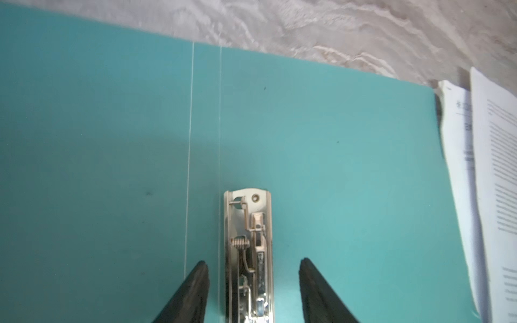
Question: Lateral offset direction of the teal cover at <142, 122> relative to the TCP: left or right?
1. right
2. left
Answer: 2. left

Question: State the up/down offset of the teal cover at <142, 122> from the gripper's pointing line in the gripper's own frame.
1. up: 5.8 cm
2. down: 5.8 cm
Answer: 1. up: 5.8 cm

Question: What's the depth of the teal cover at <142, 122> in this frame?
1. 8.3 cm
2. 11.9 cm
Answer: 2. 11.9 cm

